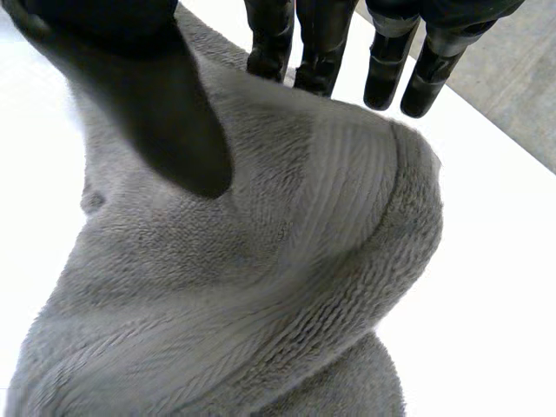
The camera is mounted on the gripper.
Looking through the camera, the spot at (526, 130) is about 23.3 inches away.
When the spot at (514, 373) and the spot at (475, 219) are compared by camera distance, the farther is the spot at (475, 219).
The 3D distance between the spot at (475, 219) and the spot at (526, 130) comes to 12.8 inches.
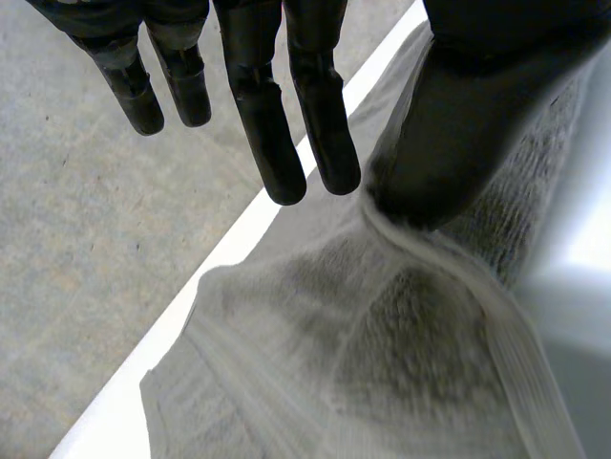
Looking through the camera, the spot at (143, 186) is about 24.1 inches away.
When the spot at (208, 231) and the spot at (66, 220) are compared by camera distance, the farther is the spot at (208, 231).
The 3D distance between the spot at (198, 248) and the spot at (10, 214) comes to 10.7 inches.
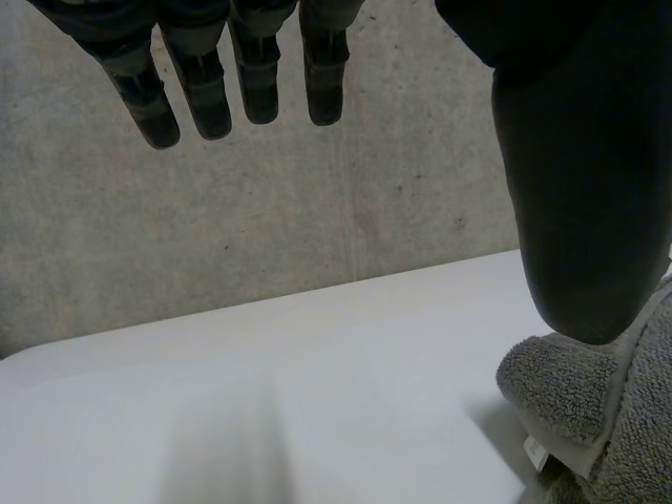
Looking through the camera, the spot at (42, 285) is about 24.6 inches away.
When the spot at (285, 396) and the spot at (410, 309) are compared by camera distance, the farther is the spot at (410, 309).
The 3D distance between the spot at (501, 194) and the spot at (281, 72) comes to 17.8 inches.
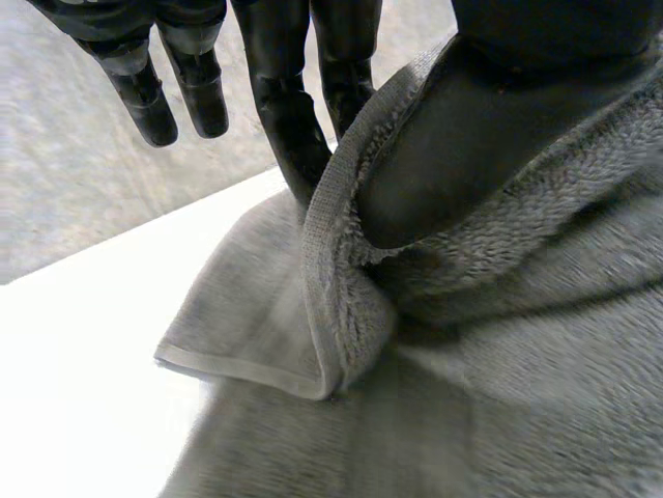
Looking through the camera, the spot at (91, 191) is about 22.9 inches away.
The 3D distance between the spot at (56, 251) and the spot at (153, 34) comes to 13.4 inches.
